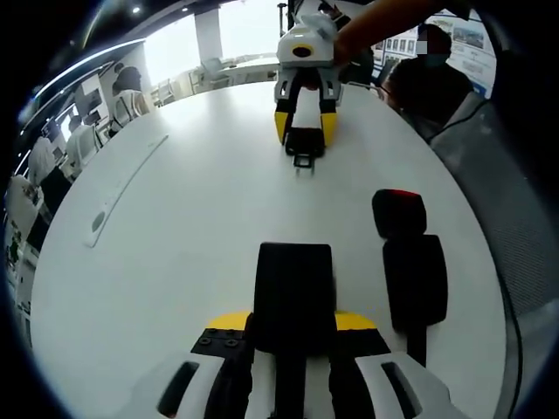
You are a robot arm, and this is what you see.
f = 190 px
The camera is separated from the spot at pixel column 244, row 113 by 36.2 cm.
Out of the spot at pixel column 352, row 119 and the spot at pixel column 399, row 161, the one further from the camera is the spot at pixel column 352, row 119.
From the camera's viewpoint, the closer of the spot at pixel column 243, row 329 and the spot at pixel column 374, row 136 is the spot at pixel column 243, row 329.
In this image, the depth of the spot at pixel column 392, row 348 is roughly 10.4 cm.
In this image, the depth of the spot at pixel column 405, row 168 is roughly 22.7 cm.
